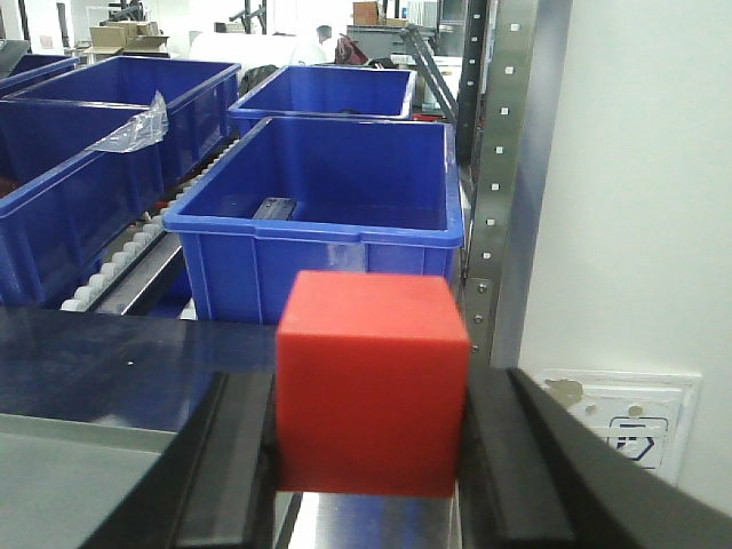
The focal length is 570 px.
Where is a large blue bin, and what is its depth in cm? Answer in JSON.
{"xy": [77, 197], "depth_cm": 81.9}
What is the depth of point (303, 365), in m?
0.09
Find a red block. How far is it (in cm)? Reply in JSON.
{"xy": [374, 345], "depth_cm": 9.3}
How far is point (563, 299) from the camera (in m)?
0.86
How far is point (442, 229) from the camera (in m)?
0.69
